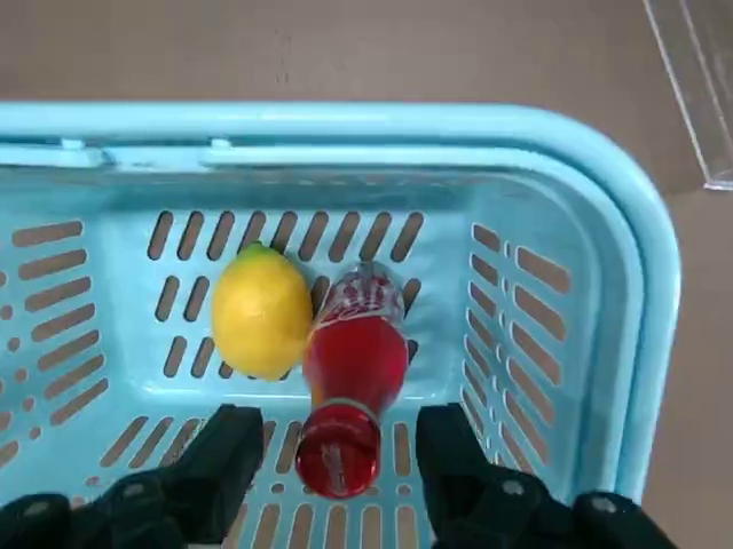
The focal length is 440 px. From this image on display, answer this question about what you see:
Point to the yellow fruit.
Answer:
(262,312)

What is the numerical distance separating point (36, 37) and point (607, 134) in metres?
0.38

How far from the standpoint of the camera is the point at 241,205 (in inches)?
12.08

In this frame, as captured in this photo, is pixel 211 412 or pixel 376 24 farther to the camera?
pixel 211 412

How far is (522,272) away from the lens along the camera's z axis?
21.0cm

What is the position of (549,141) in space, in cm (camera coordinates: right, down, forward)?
(5.0, -3.8, 12.2)

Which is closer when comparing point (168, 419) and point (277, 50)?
point (277, 50)

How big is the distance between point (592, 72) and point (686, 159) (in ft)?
0.28

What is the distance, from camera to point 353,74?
11.16 inches

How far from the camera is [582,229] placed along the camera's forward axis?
146 millimetres

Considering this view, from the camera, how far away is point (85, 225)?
0.967 ft

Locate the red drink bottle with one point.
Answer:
(349,376)

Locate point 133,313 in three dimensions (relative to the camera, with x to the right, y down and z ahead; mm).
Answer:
(-176, 26, 327)

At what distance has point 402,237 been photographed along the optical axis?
0.31m

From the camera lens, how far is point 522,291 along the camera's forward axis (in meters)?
0.21

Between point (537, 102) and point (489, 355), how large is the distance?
0.17 meters

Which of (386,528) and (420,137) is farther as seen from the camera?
(386,528)

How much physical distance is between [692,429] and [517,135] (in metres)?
0.34

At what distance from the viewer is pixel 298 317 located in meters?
0.28
